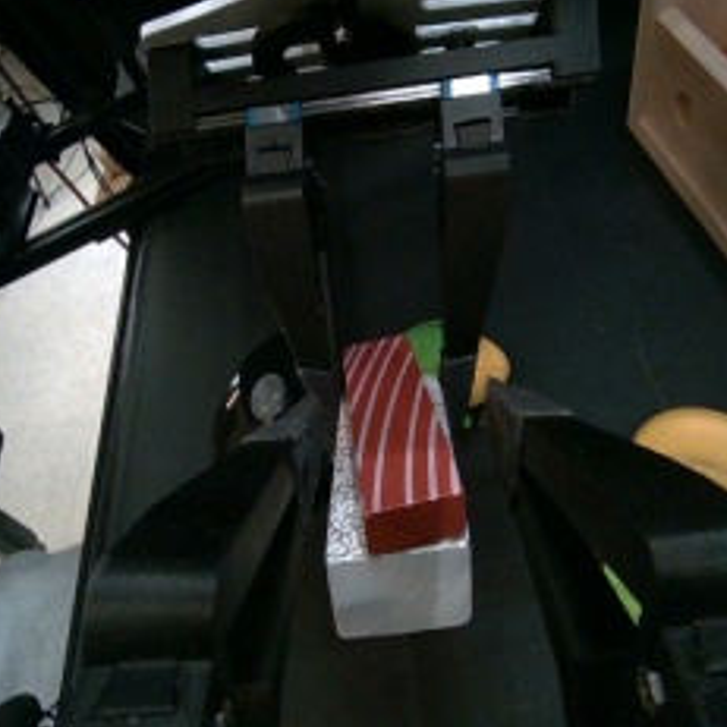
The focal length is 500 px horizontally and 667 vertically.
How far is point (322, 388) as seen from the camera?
0.179m

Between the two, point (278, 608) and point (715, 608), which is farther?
point (278, 608)

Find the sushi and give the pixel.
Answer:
[401,495]

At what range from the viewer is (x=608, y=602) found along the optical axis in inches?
4.15

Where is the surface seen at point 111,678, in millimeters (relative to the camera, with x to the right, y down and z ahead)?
(-36, 33, 71)

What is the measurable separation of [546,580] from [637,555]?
0.038 metres

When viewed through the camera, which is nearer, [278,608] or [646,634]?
[646,634]

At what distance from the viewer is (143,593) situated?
0.072 metres

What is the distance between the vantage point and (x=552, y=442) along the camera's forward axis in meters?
0.104

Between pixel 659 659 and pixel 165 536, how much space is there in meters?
0.077

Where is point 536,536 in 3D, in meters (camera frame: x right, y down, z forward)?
(0.041, 0.031, 0.116)

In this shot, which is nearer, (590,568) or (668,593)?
(668,593)

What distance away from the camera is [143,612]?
7.1 centimetres

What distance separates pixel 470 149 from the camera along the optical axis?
145mm

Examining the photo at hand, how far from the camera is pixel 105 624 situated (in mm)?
71

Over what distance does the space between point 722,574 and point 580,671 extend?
0.128ft

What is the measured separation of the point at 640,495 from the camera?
82mm
